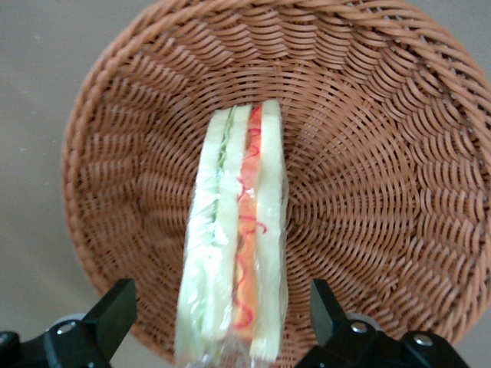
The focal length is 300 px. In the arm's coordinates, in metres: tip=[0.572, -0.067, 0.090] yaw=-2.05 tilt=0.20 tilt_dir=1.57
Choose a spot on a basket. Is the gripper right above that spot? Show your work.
Basket: pixel (383, 153)
Where the gripper would land: (225, 283)
Error right in the image ≈ 0.097 m
Error up in the image ≈ 0.061 m
Image right, in the arm's axes = (cos(yaw), sin(yaw)) = (cos(-2.05), sin(-2.05)) = (-0.461, -0.887)
Image up, in the arm's axes = (-sin(yaw), cos(yaw)) = (0.887, -0.461)
Move = error right × image right + error up × image up = 0.097 × (-0.461, -0.887) + 0.061 × (0.887, -0.461) = (0.009, -0.114) m
Goal = tip + move = (0.572, -0.067) + (0.009, -0.114) = (0.581, -0.181) m
Distance to move = √(0.009² + (-0.114)²) = 0.114 m
Lined up (within 0.02 m)? 0.114 ≥ 0.02, so no
